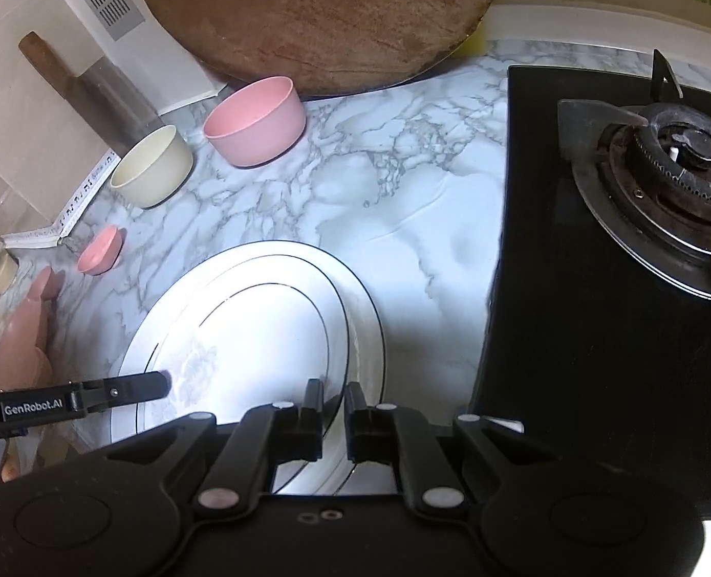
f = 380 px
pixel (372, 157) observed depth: 0.334 m.
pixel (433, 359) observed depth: 0.217 m.
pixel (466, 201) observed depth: 0.272 m.
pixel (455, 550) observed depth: 0.044 m.
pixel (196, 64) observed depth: 0.406 m.
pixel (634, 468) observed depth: 0.137 m.
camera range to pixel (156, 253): 0.374 m.
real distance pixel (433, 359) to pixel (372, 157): 0.202 m.
